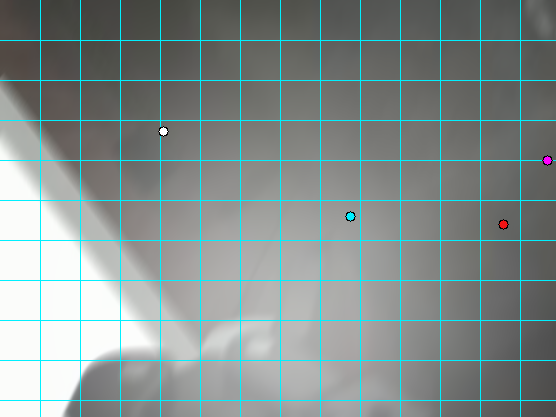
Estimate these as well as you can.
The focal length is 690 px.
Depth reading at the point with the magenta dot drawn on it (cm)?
116.1
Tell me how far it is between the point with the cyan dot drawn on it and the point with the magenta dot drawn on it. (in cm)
36.5
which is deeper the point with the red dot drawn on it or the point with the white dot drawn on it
point with the red dot drawn on it
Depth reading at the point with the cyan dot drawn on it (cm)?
122.4
